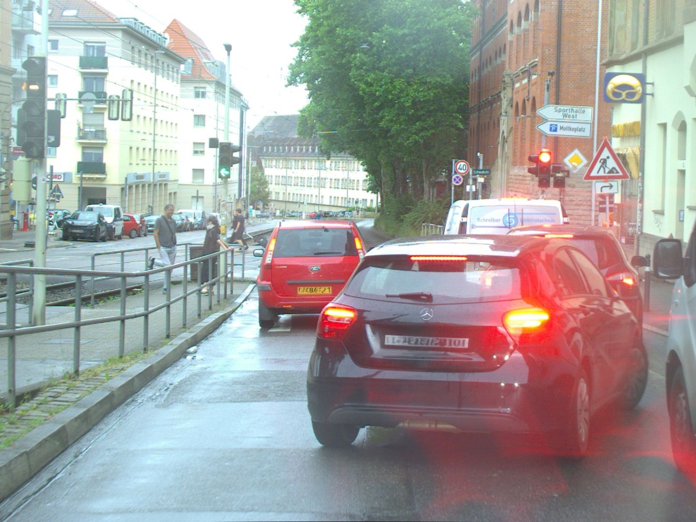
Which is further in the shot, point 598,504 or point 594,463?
point 594,463

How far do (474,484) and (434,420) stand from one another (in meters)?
0.46

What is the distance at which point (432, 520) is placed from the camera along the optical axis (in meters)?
8.90

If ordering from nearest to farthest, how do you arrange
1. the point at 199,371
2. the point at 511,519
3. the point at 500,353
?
the point at 511,519 < the point at 500,353 < the point at 199,371

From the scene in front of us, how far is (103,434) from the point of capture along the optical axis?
10428 mm

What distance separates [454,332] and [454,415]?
501 millimetres

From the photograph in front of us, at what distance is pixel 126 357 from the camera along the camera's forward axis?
1592cm

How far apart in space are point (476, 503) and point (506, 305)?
1.35m

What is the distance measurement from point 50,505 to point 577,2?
53599 mm

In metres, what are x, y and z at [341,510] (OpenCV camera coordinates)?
(-0.03, 1.30, 7.81)

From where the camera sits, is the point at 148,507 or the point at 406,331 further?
the point at 406,331

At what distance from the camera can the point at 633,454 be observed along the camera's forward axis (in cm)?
983

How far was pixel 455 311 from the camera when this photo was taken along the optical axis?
908 centimetres

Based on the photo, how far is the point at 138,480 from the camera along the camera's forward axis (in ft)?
28.8

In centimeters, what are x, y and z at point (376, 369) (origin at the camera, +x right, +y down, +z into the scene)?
(18, 65, 906)

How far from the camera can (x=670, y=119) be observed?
32877 millimetres

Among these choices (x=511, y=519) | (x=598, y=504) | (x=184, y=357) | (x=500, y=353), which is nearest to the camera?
(x=511, y=519)

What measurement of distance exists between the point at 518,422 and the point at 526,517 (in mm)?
570

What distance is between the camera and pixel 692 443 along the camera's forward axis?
356 inches

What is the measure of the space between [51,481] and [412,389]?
222 cm

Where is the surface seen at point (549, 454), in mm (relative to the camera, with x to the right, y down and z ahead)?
(1213, 1160, 9006)

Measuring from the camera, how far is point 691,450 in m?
9.12

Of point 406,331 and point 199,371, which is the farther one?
point 199,371
